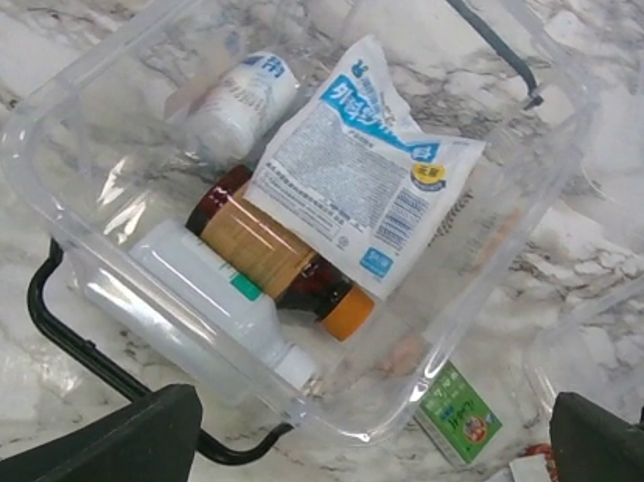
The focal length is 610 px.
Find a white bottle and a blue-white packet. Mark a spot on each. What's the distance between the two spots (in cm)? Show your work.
White bottle: pixel (212, 300), depth ~ 27.8 cm
Blue-white packet: pixel (360, 160), depth ~ 30.8 cm
Offset across the image ~ 9.8 cm
Depth offset = 30.8 - 27.8 = 3.0 cm
Total distance = sqrt(offset across the image**2 + depth offset**2) = sqrt(9.8**2 + 3.0**2) = 10.2 cm
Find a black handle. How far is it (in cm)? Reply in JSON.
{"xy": [64, 339], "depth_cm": 22.7}
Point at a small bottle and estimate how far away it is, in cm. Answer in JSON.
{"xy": [238, 94], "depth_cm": 28.5}
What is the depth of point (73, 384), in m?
0.29
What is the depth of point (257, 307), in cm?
28.9
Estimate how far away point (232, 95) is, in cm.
28.4
